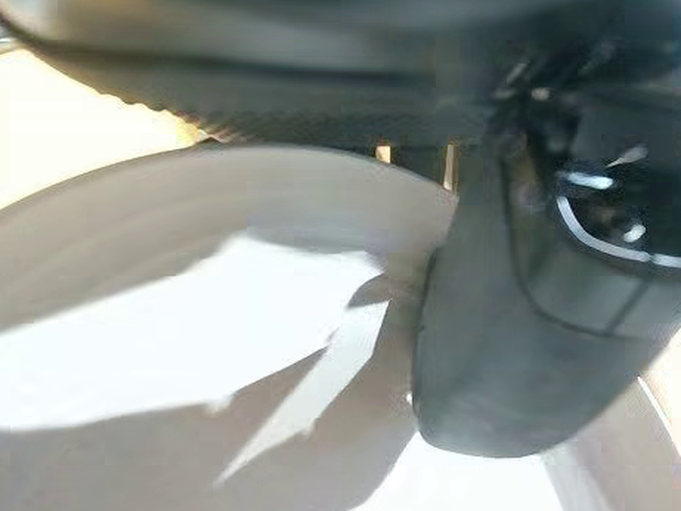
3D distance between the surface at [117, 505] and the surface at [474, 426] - 0.051 m
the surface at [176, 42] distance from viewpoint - 0.063 m
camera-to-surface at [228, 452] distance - 0.073 m
